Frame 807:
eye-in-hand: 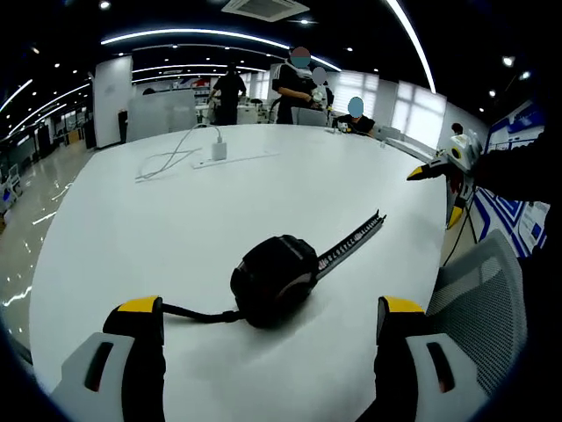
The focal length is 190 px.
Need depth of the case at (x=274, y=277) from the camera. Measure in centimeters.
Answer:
13.5 cm
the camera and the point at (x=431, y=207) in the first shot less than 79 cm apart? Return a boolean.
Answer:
true
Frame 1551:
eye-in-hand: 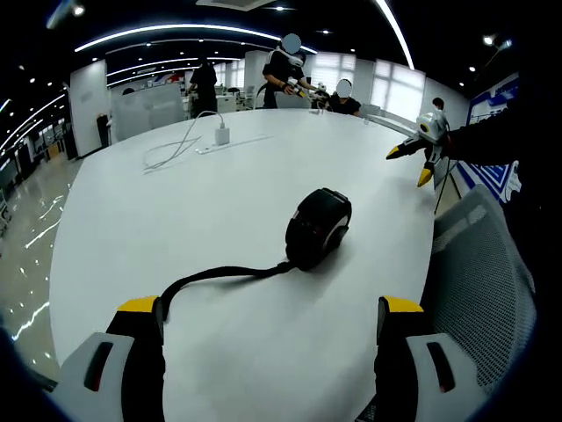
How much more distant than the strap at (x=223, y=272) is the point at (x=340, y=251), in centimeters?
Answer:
6.8 cm
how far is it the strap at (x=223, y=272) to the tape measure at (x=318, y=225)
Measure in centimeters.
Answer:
10.8 cm
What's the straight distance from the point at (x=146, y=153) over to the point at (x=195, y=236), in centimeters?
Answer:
47.9 cm
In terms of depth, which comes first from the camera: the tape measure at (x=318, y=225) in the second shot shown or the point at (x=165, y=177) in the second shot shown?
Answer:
the tape measure at (x=318, y=225) in the second shot shown
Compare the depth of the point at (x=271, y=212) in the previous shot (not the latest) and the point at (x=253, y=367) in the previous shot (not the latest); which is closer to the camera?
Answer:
the point at (x=253, y=367) in the previous shot (not the latest)
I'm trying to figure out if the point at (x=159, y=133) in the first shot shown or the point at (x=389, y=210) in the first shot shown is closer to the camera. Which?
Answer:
the point at (x=389, y=210) in the first shot shown
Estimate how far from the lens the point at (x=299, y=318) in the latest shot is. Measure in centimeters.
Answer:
17.1 cm
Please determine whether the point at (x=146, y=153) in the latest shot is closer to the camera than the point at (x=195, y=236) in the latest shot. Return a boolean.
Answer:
false
